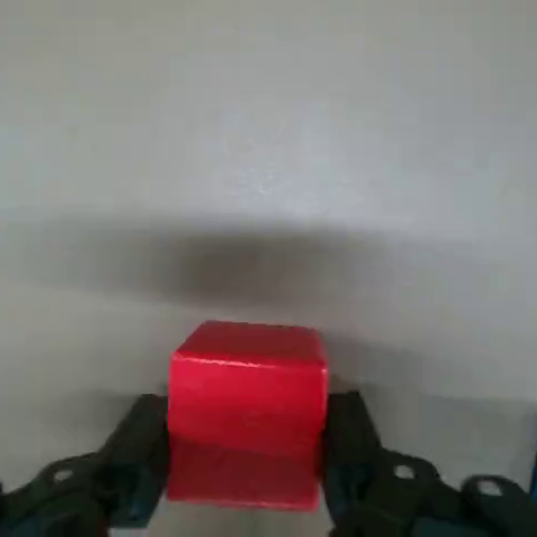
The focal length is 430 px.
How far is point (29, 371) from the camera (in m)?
0.17
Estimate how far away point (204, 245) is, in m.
0.17
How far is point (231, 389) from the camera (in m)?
0.12
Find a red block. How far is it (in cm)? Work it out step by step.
Location: (246, 383)
Endpoints: (169, 409), (323, 420)
Span in the image = sqrt((323 - 169)^2 + (420 - 409)^2) = 154 px
Actual span ≈ 4.2 cm
Distance = focal length * actual span / span in the image = 430 * 4.2 / 154 = 11.7 cm
